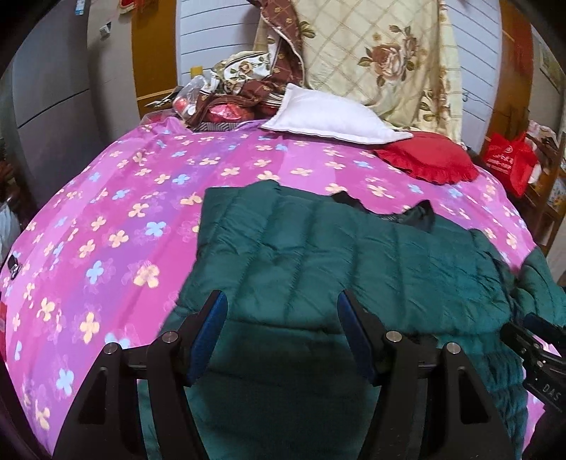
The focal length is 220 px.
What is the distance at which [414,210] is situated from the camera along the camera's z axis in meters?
0.312

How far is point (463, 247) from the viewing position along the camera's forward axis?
23.1 cm

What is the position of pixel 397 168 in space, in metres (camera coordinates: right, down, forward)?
(0.294, -0.178, 0.483)

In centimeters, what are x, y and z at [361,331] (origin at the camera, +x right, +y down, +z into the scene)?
(3.2, 3.9, 8.0)

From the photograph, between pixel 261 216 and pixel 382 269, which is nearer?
pixel 382 269

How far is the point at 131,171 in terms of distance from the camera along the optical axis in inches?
16.89

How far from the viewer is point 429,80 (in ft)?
1.917

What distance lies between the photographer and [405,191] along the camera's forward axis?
1.335 feet

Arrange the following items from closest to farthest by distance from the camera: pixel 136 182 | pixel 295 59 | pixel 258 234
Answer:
1. pixel 258 234
2. pixel 136 182
3. pixel 295 59

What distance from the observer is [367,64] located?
62.8cm

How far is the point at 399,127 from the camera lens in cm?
75.8

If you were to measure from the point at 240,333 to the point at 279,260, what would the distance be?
0.076 meters

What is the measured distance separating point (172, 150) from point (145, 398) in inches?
23.35

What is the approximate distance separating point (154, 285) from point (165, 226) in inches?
4.25

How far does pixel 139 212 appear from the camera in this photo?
0.324 m

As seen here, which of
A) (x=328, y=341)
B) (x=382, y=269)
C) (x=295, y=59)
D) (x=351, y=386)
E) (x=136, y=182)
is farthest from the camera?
(x=295, y=59)

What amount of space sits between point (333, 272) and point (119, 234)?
1.088ft

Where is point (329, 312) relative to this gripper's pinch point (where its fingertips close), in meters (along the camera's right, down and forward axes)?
(0.037, 0.026, 0.034)

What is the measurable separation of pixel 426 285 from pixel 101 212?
539 mm

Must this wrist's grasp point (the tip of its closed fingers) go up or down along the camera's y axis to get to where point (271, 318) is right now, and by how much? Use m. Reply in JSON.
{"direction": "down", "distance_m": 0.031}

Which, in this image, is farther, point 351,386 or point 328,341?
point 328,341

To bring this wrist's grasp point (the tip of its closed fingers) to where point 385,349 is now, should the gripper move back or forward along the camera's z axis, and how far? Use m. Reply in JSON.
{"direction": "back", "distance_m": 0.063}

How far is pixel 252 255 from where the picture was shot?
0.207 m

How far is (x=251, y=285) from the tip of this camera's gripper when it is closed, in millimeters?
58

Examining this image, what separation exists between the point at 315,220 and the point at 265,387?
0.173m

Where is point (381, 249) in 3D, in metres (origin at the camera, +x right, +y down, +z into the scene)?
(0.102, 0.013, 0.209)

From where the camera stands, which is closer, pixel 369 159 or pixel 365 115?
pixel 369 159
